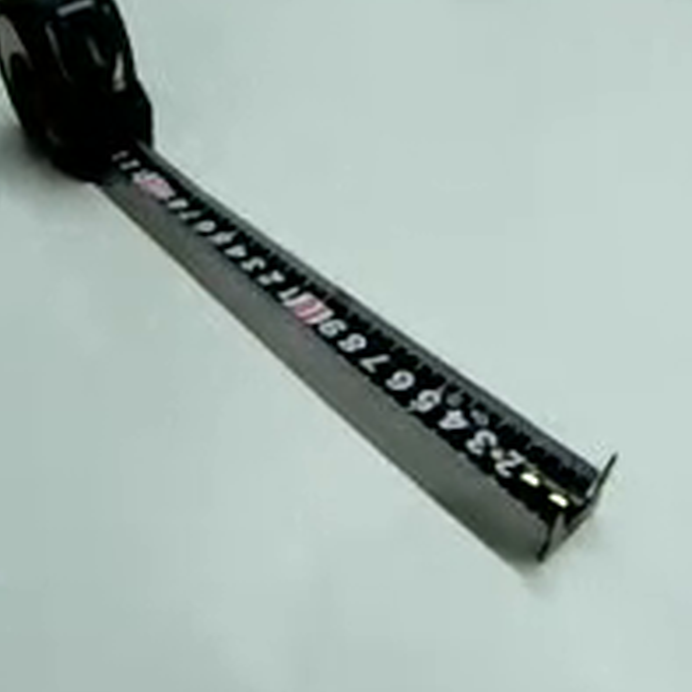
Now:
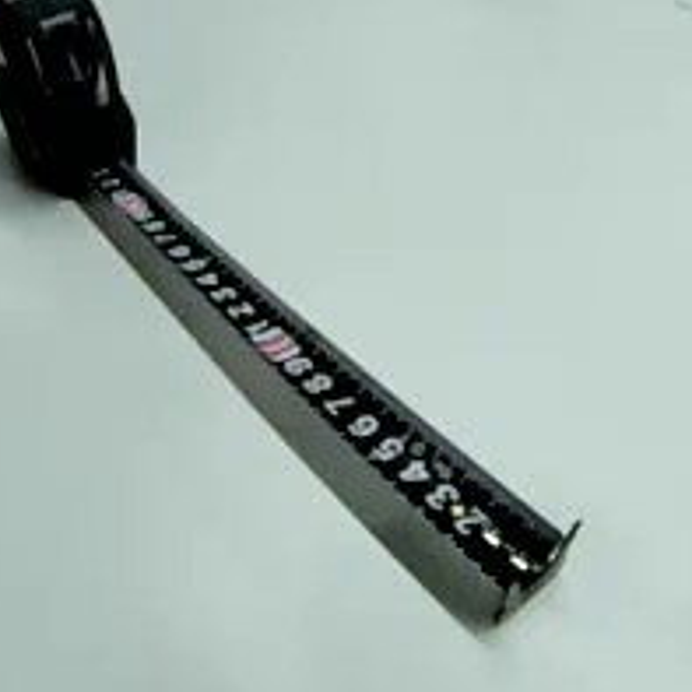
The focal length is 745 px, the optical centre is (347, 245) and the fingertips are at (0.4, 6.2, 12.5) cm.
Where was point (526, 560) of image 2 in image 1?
[566, 496]
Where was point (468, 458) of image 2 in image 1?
[503, 405]
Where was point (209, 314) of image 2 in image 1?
[240, 284]
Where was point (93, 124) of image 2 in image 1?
[110, 108]
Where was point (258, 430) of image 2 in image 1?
[292, 391]
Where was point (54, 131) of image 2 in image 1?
[72, 116]
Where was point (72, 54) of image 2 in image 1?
[90, 39]
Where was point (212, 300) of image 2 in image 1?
[243, 270]
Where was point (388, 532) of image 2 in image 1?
[431, 479]
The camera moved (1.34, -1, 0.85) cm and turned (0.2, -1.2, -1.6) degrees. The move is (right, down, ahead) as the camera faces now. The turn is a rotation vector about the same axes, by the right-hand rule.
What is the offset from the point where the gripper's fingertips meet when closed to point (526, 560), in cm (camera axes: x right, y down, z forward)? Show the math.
In image 1: (566, 496)
Lens distortion: too large to triangulate
Depth by eye ~ 16.2 cm
Right of the camera ~ 4.2 cm
Down from the camera ~ 7.5 cm
From the fingertips = (right, down, depth) - fingertips = (4.2, 7.5, 16.2) - (0.4, 6.2, 12.5) = (3.8, 1.3, 3.7) cm
Between the fingers? no
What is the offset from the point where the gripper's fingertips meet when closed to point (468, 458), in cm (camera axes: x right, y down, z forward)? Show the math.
In image 1: (503, 405)
Lens distortion: small
Without the rotation = (503, 405) rotated by (-0.2, 1.2, 1.6) degrees = (515, 413)
Disparity in x = 515 - 468 = 47 px
Pixels from centre = 515 - 347 = 168 px
Depth = (focal length * move right - pixels from centre * move ahead) / disparity = (745 * 1.34 - 168 * 0.85) / 47 = (998.3 - 142.8) / 47 = 855.5 / 47 = 18.2 cm
Right of the camera ~ 3.1 cm
Down from the camera ~ 5.4 cm
From the fingertips = (right, down, depth) - fingertips = (3.1, 5.4, 18.2) - (0.4, 6.2, 12.5) = (2.7, -0.8, 5.7) cm
Between the fingers? no
